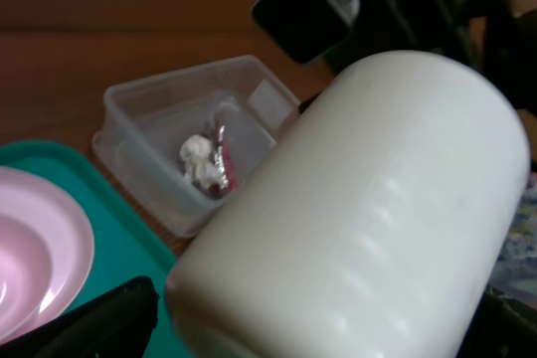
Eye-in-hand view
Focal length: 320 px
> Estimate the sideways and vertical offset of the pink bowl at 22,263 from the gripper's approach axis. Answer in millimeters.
276 millimeters to the left, 134 millimeters down
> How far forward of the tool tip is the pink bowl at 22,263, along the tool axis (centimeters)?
around 16.8 centimeters
